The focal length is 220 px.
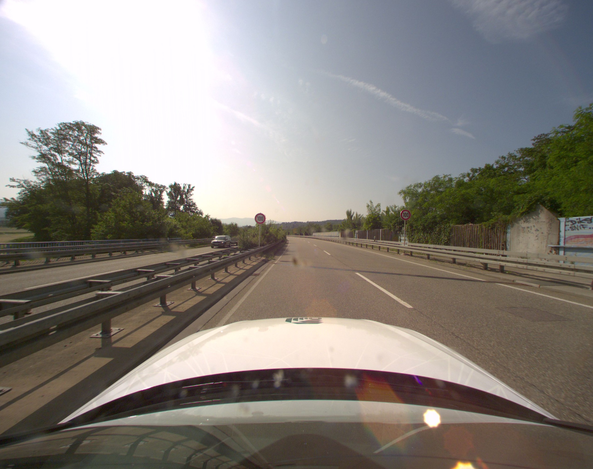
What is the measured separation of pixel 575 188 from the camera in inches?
334

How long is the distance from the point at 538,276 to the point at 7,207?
10274cm

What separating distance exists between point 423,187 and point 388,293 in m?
16.6

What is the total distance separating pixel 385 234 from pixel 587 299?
2170cm

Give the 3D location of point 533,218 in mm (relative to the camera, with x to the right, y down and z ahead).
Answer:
(10243, -625, 9764)

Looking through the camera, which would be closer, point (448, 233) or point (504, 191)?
point (448, 233)

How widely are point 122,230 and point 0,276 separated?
13.9 metres

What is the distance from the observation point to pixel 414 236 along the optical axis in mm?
19716

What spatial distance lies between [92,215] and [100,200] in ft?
11.8

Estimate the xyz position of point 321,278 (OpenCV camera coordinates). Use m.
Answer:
(0.76, 1.60, 7.97)

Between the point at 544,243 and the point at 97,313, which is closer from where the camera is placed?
the point at 97,313

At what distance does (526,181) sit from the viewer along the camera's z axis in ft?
57.4

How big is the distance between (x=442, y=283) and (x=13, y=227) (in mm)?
117087

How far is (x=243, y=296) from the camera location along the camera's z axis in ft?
18.4

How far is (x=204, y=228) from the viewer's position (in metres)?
39.2

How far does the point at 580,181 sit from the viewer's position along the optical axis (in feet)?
28.5

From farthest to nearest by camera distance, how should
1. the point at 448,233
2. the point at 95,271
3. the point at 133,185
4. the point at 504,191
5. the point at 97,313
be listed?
1. the point at 133,185
2. the point at 504,191
3. the point at 448,233
4. the point at 95,271
5. the point at 97,313

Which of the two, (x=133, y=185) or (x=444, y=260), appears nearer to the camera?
(x=444, y=260)

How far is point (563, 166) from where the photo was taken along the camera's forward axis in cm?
984

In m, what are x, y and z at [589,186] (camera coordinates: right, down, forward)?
(10.46, -1.67, 8.05)

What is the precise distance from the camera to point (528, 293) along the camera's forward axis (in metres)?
5.57

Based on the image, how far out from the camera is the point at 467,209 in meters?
15.7

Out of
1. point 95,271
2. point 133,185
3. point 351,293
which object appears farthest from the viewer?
point 133,185
